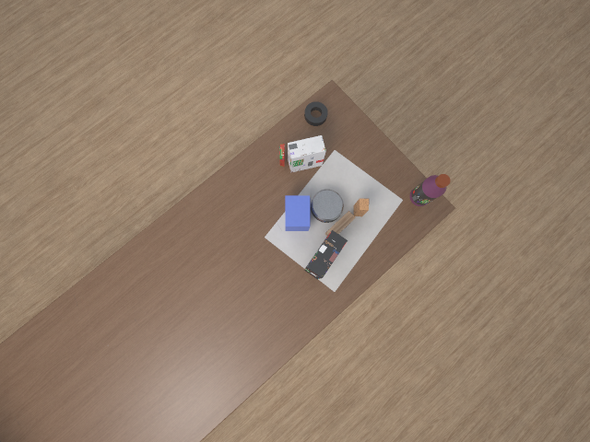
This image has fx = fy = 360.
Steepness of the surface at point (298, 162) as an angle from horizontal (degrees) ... 90°
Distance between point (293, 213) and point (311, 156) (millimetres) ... 148 mm
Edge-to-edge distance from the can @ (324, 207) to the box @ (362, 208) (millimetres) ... 31 mm
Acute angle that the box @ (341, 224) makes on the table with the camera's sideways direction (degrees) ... 43°
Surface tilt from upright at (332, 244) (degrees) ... 90°
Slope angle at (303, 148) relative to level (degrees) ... 0°
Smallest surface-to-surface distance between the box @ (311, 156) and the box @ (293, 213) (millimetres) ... 84 mm
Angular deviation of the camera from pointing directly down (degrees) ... 10°
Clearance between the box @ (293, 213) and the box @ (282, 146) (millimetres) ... 101 mm
